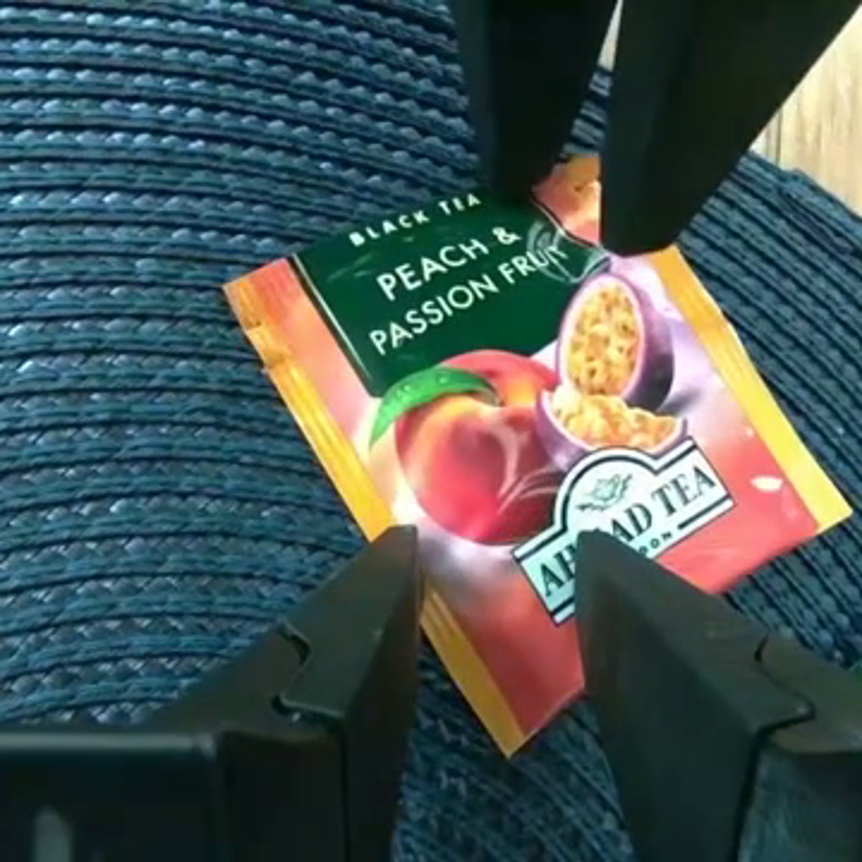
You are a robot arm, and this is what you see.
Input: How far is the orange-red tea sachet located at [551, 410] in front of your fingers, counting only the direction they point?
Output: ~0.007 metres
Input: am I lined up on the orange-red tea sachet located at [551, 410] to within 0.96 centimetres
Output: no
